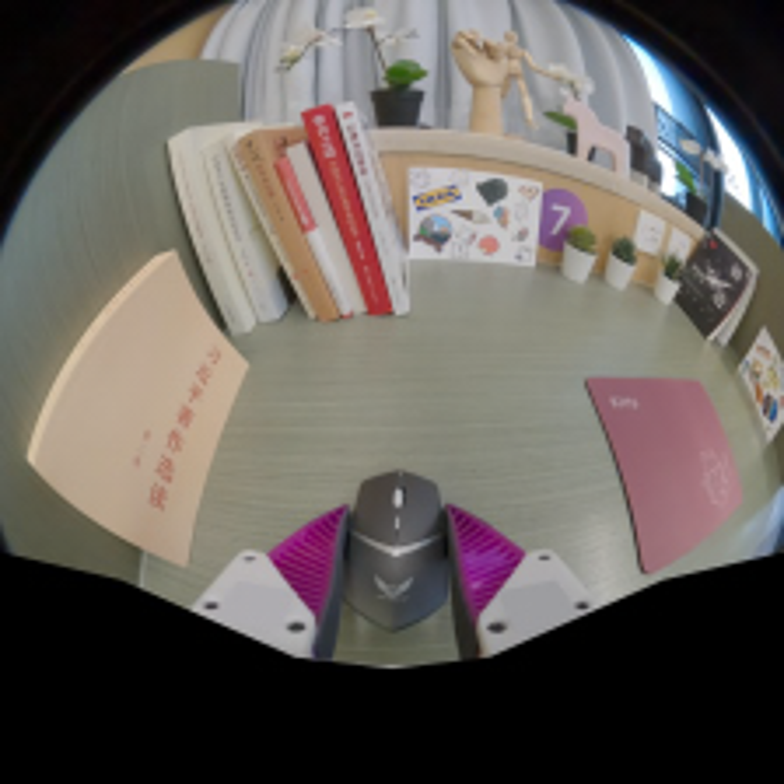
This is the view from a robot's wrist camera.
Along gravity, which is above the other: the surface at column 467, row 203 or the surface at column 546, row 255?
surface at column 467, row 203

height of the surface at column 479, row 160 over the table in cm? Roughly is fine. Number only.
17

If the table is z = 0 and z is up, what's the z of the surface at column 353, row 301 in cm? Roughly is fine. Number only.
2

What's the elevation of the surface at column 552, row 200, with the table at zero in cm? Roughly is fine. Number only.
12

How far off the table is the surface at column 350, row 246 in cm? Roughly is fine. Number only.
9

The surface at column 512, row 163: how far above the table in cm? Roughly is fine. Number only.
17

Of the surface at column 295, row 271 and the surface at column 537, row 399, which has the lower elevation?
surface at column 537, row 399

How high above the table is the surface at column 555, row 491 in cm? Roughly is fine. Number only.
0

